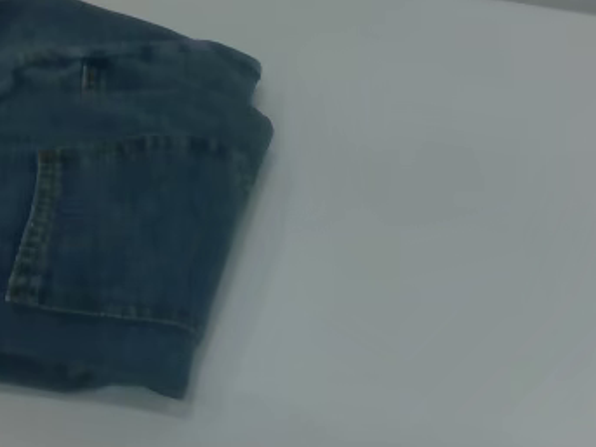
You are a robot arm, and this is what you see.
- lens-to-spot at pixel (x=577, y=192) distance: 23.8 inches
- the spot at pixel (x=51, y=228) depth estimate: 21.7 inches
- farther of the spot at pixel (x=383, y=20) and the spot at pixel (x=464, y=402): the spot at pixel (x=383, y=20)
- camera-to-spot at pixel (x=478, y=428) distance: 19.6 inches
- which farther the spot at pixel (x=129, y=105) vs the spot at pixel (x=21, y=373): the spot at pixel (x=129, y=105)
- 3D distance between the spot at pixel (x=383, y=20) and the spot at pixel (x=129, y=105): 7.6 inches
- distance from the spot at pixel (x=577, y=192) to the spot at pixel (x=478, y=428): 6.8 inches
